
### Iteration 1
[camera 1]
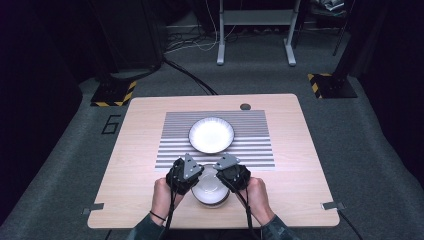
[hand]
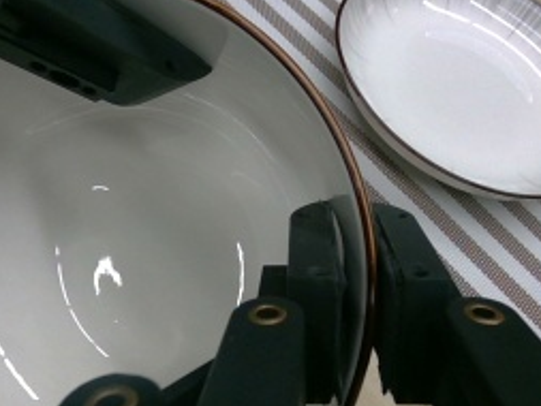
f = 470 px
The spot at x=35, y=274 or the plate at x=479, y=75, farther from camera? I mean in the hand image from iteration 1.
plate at x=479, y=75


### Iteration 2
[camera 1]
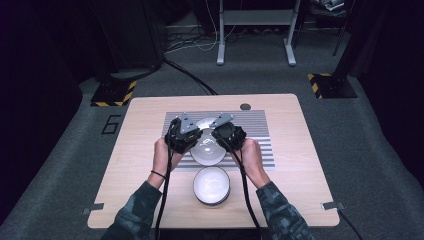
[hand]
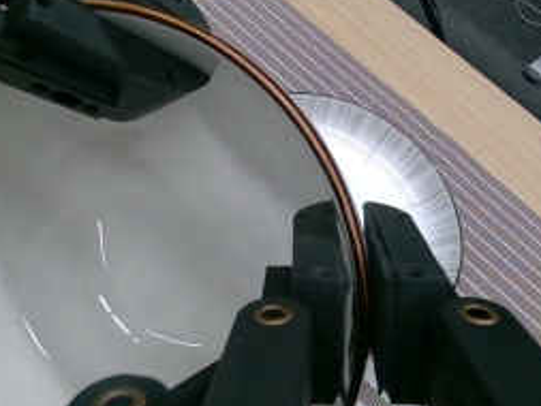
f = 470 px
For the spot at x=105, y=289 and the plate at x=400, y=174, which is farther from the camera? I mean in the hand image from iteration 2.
plate at x=400, y=174

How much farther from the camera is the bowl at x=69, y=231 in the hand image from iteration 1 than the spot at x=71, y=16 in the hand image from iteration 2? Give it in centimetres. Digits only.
5.5

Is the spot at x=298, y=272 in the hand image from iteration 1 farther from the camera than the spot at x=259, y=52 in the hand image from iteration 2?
Nope

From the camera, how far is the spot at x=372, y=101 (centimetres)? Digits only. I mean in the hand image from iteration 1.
26.8

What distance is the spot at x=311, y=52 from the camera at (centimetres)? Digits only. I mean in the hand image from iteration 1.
29.1

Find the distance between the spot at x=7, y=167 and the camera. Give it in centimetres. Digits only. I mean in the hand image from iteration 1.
12.7

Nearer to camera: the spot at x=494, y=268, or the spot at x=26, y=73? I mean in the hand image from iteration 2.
spot at x=26, y=73

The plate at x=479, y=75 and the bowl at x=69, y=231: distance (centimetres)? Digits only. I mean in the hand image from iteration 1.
26.8

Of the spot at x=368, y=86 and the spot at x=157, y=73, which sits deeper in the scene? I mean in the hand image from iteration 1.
spot at x=368, y=86

